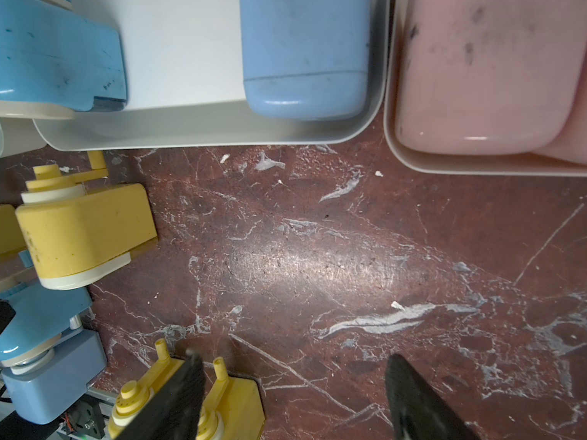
Q: Please identify which of the spot at pixel (221, 300) and the spot at pixel (89, 199) is nearest the camera.
A: Should be the spot at pixel (89, 199).
Q: how far is the spot at pixel (220, 181) from the spot at pixel (391, 183) in real life
Roughly is fine.
A: Just about 14 centimeters.
Q: What depth does the camera see the spot at pixel (366, 338) at? Roughly is fine.
A: Maybe 23 centimeters.
Q: What's the distance from my viewpoint to the spot at pixel (391, 183)? Roughly is fine.
A: Maybe 18 centimeters.
Q: Quick one: depth of the spot at pixel (527, 318)? Roughly is fine.
A: Roughly 18 centimeters.
Q: depth of the spot at pixel (220, 181)
Roughly is fine.
A: 22 centimeters from the camera.
